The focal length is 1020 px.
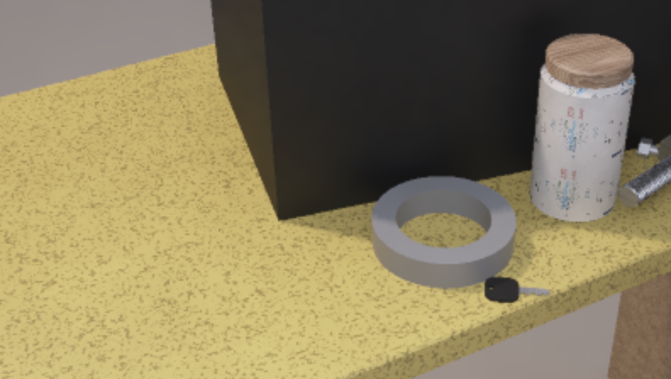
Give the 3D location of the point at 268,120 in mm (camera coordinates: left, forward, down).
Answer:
(53, 804, -54)

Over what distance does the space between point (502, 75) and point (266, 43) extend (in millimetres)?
204

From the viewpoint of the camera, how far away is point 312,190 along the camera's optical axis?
2.768 ft

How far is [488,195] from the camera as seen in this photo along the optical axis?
32.74 inches

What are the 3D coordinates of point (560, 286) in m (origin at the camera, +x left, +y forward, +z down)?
(-0.170, 0.775, 0.074)

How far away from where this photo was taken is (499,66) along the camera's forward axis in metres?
0.827

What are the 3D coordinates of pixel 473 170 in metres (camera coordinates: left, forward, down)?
(-0.120, 0.881, -0.017)

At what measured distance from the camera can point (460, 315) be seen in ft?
2.470

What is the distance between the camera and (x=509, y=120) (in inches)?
33.94

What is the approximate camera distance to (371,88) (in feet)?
2.638

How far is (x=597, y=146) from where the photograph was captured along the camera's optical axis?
2.579ft

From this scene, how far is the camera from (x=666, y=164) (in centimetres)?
84.3

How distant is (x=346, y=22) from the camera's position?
0.764 metres
